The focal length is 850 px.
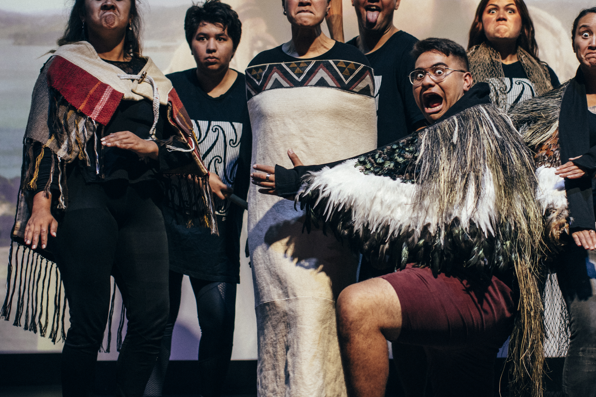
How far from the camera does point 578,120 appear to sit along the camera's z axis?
8.36ft

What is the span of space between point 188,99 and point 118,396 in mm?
1097

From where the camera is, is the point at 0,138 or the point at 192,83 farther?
the point at 0,138

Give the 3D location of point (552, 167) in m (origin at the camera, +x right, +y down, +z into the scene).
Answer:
(0.77, -0.09, 2.53)

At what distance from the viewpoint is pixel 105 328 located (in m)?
2.78

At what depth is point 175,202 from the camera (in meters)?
2.84

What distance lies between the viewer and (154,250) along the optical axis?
2.69 metres

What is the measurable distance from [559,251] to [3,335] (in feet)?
8.97

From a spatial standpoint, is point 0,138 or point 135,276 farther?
point 0,138

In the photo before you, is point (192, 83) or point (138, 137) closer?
point (138, 137)

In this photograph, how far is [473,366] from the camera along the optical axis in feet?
8.16

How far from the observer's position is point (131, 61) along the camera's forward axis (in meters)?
2.80

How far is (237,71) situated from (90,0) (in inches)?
28.4

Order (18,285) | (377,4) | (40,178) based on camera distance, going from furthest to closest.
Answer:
1. (18,285)
2. (377,4)
3. (40,178)

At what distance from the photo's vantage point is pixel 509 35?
10.2ft

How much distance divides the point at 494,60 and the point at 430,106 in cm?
76

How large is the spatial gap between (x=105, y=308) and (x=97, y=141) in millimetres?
512

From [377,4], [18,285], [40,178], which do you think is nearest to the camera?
[40,178]

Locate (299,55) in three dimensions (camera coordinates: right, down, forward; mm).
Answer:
(5, -441, 2605)

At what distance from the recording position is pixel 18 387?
160 inches

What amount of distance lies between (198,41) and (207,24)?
0.23 feet

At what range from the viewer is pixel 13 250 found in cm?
378

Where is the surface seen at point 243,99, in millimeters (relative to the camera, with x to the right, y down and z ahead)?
(-205, -373, 3193)
